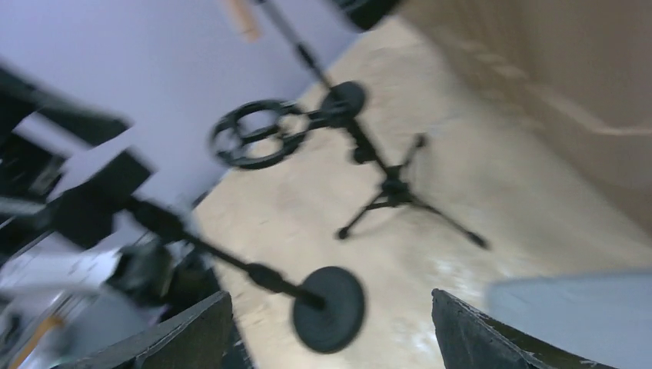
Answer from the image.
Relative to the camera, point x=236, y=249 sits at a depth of 54.6 cm.
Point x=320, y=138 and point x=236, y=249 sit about 22.7 cm from each other.
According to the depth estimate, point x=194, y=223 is 61.4 cm from the camera.
